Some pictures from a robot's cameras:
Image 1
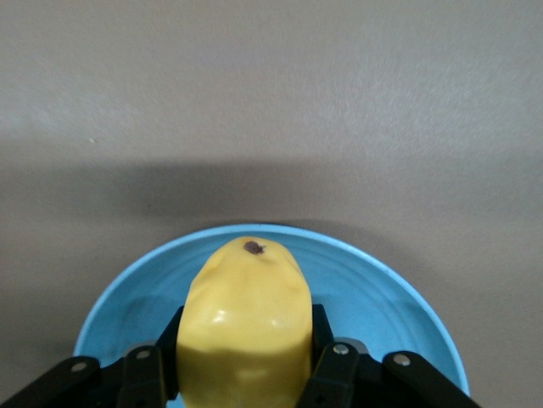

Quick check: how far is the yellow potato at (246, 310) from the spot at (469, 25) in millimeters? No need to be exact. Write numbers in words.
one hundred fifty-four millimetres
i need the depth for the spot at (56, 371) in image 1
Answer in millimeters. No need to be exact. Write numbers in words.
one hundred four millimetres
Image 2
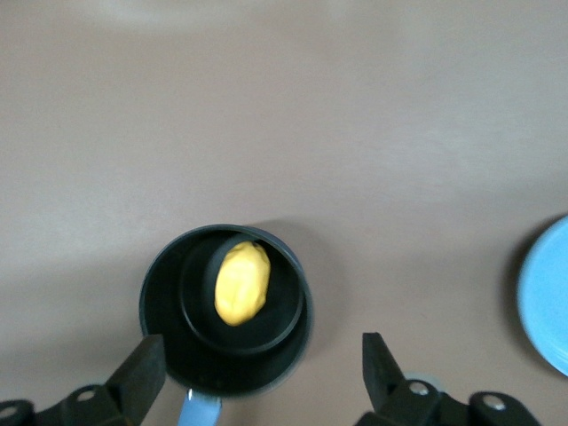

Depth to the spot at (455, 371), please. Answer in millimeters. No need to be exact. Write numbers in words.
three hundred ninety-nine millimetres
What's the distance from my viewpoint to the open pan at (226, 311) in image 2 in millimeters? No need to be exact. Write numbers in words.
three hundred sixty-five millimetres
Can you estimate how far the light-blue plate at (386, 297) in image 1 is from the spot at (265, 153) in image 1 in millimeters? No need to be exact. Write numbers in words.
eighty-nine millimetres
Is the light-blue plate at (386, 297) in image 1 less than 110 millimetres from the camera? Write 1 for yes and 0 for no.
0
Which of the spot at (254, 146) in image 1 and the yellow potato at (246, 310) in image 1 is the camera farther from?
the spot at (254, 146) in image 1
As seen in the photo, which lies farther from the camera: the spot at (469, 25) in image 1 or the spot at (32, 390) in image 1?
the spot at (469, 25) in image 1
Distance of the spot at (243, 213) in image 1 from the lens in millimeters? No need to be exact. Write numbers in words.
one hundred sixty-six millimetres
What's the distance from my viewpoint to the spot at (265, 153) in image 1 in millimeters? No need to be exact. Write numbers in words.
one hundred sixty-one millimetres
